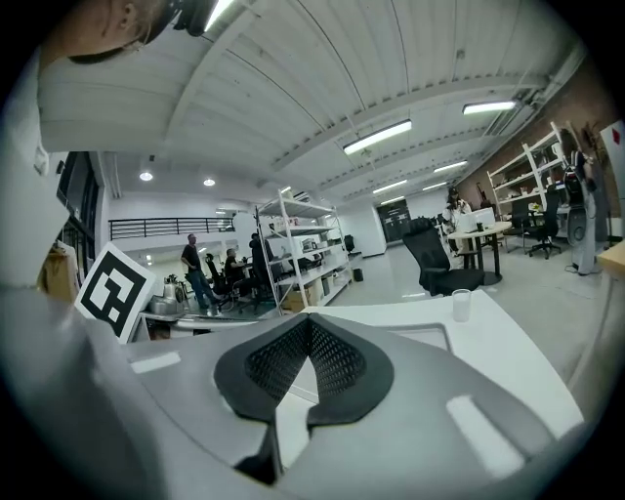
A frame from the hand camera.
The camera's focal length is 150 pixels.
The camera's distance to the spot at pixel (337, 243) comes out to 10.1 ft.
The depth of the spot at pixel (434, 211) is 13.8 ft.
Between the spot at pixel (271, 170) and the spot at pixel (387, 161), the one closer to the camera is the spot at pixel (271, 170).
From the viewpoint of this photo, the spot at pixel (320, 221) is 11.7 ft away.
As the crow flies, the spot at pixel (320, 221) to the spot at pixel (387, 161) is 7.2 ft.
